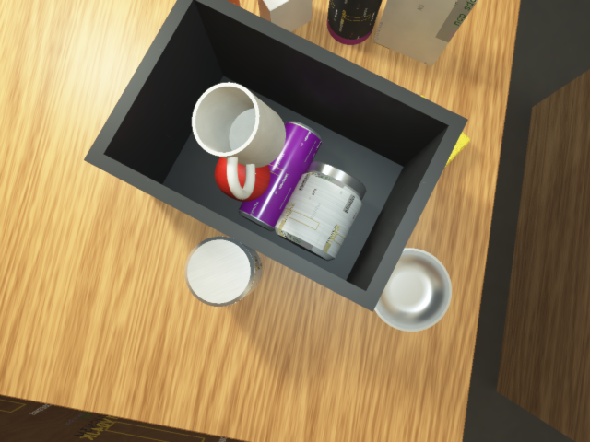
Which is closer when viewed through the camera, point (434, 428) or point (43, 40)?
point (434, 428)

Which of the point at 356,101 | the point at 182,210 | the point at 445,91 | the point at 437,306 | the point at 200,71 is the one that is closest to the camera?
the point at 182,210

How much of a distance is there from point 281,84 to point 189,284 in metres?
0.254

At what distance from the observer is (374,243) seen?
46.5 cm

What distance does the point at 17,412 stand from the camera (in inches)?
31.03

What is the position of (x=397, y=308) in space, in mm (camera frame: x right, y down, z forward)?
(132, 113, 537)

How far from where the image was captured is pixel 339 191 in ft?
1.548

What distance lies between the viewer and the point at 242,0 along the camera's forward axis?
0.585 meters

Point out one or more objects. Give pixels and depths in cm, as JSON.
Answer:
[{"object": "bowl", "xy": [415, 292], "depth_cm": 54.0}, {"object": "mug", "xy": [233, 126], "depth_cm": 44.9}, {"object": "can", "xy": [283, 175], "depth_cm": 50.3}, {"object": "jar", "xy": [321, 210], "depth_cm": 46.9}]

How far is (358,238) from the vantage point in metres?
0.548

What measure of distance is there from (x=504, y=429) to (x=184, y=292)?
1.012 meters

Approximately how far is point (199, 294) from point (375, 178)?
0.897ft

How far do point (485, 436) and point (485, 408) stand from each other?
0.231ft

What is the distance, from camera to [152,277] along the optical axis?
1.793 ft

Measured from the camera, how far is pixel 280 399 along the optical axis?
53.1 centimetres

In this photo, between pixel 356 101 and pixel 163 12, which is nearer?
pixel 356 101

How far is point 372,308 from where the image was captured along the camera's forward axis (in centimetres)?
37.4

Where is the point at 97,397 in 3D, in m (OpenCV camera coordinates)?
(-0.251, 0.224, 0.531)
